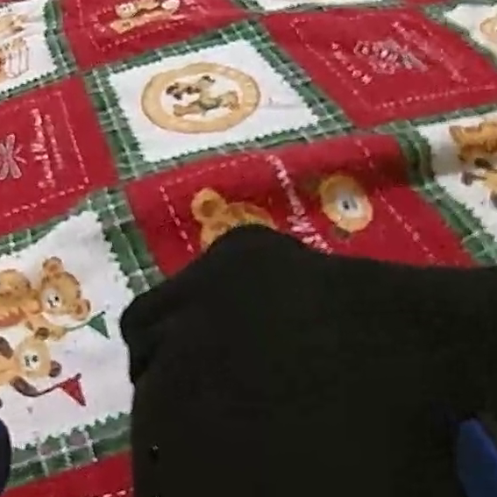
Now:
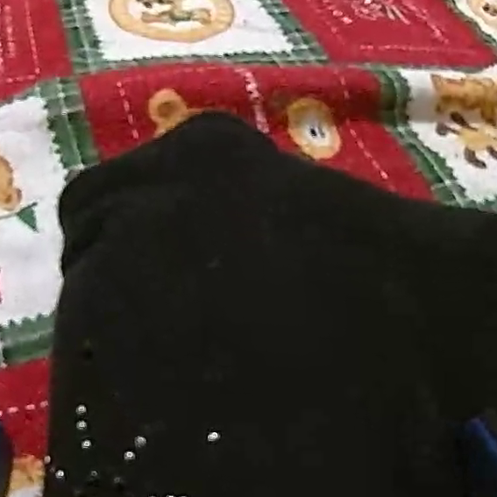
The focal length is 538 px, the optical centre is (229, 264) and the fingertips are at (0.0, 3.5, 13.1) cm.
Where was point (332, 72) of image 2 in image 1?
[356, 143]
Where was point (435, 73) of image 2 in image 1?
[453, 123]
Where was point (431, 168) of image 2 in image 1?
[459, 222]
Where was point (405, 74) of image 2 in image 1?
[424, 132]
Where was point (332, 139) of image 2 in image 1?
[364, 209]
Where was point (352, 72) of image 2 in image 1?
[376, 139]
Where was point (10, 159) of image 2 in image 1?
[75, 273]
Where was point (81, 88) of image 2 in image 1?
[128, 197]
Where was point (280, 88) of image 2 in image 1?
[309, 172]
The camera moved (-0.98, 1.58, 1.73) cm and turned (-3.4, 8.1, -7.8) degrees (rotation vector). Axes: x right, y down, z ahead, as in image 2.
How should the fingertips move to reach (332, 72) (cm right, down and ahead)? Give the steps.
Same point in image 1: (356, 143)
Lens distortion: too large to triangulate
Depth by eye ≈ 17.4 cm
Right of the camera ≈ 3.6 cm
Down from the camera ≈ -6.6 cm
Offset = (right, down, depth) - fingertips = (3.6, -6.6, 17.4) - (0.0, 3.5, 13.1) = (3.6, -10.1, 4.3) cm
Between the fingers? no
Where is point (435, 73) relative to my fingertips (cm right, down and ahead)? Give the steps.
Same point in image 1: (453, 123)
Lens distortion: too large to triangulate
Depth by eye ≈ 18.1 cm
Right of the camera ≈ 7.7 cm
Down from the camera ≈ -7.1 cm
Offset = (right, down, depth) - fingertips = (7.7, -7.1, 18.1) - (0.0, 3.5, 13.1) = (7.7, -10.6, 5.0) cm
Between the fingers? no
